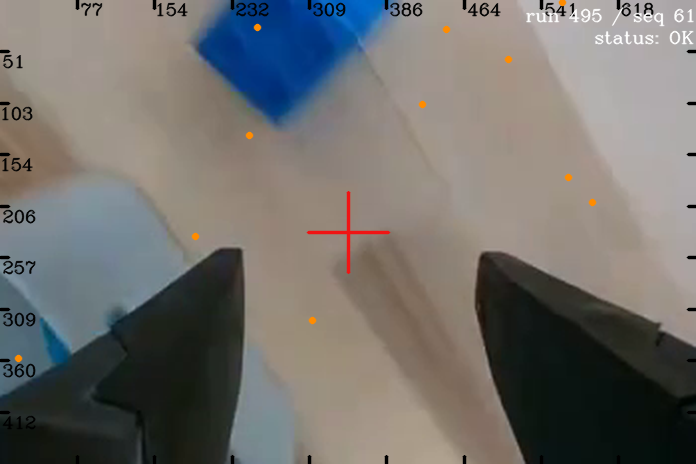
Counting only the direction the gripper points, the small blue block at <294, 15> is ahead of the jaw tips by 71 mm.
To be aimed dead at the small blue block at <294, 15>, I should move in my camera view up.
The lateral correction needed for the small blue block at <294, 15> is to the left.
